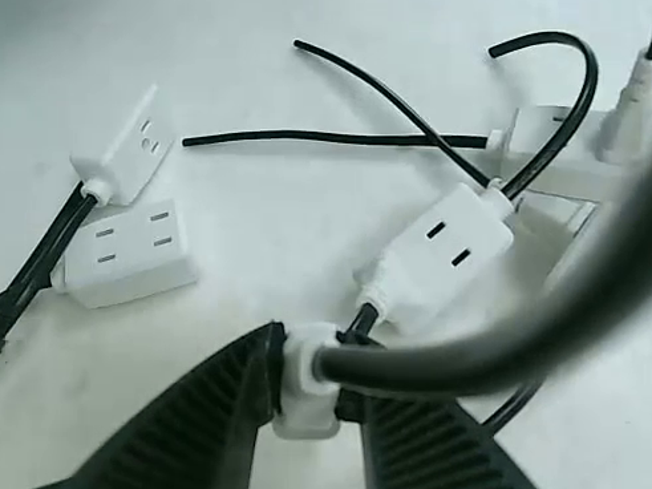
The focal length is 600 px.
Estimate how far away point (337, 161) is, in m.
0.25
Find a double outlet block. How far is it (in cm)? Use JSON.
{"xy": [128, 253], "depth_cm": 22.5}
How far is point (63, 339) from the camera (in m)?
0.23
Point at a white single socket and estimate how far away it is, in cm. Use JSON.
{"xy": [444, 249], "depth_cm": 19.2}
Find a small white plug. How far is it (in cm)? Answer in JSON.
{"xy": [304, 386], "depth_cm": 12.1}
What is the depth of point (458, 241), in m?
0.19
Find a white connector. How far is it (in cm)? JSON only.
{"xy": [627, 116], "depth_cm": 19.1}
